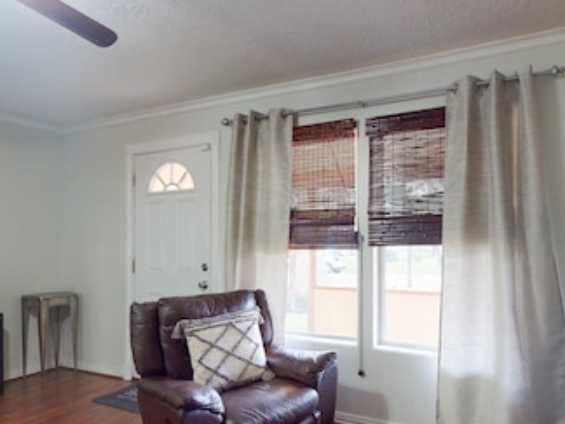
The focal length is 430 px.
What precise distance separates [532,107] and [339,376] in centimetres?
206

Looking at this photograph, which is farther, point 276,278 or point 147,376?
point 276,278

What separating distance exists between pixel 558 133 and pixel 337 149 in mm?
1352

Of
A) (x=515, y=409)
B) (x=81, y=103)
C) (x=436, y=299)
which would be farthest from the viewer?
(x=81, y=103)

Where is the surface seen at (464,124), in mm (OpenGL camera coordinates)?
(1060, 498, -2355)

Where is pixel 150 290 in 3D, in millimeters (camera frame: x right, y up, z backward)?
(-1116, -704, -3915)

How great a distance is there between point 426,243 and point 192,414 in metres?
1.60

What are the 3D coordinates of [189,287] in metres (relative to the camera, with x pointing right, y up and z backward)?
(-0.74, -0.64, -3.68)

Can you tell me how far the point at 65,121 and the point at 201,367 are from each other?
3045 mm

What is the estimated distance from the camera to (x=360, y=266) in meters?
2.79

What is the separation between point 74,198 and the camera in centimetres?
447

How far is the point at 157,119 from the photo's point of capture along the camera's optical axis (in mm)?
3925

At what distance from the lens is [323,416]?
7.59ft

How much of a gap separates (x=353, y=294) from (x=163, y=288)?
1.77 meters

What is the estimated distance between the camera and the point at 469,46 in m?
2.43

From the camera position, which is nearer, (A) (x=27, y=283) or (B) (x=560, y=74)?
(B) (x=560, y=74)

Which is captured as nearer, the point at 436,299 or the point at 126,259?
the point at 436,299

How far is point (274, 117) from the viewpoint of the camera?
3.10 meters

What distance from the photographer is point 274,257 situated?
119 inches

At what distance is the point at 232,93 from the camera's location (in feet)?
11.3

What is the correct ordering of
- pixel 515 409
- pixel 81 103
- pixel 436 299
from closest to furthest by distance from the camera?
pixel 515 409, pixel 436 299, pixel 81 103

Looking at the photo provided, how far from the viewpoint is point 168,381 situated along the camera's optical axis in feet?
7.25

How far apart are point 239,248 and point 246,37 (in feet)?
4.63
